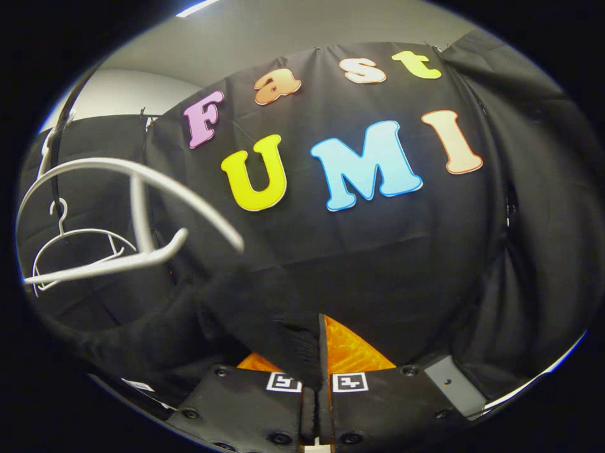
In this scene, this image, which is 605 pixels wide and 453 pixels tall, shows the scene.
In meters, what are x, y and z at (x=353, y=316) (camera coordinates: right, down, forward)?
(0.189, 0.391, 0.683)

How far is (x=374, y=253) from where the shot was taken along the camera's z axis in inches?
25.65

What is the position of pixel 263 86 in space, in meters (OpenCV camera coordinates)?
(-0.210, -0.786, 0.758)

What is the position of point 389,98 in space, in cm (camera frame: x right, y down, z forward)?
(33.2, -58.3, 59.3)

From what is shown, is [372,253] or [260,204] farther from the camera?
[260,204]

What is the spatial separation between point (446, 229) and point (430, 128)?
0.43m

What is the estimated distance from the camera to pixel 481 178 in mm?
501

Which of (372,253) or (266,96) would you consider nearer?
(372,253)

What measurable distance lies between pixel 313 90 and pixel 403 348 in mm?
1356

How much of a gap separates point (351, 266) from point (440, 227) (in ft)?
1.16

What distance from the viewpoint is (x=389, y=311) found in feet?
2.12

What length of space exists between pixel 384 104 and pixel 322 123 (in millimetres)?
265

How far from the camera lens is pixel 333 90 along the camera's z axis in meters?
0.66

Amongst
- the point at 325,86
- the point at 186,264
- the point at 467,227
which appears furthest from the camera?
the point at 186,264

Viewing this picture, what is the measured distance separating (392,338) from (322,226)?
60.2 centimetres

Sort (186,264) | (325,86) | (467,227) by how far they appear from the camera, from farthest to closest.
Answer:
(186,264) → (325,86) → (467,227)

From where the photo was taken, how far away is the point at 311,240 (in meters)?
0.71

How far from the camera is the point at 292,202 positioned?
726mm

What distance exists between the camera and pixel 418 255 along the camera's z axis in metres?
0.61

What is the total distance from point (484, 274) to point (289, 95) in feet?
3.96

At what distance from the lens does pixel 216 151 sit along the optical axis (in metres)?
0.82

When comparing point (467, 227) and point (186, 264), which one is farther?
point (186, 264)

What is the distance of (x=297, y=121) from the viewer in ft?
2.34
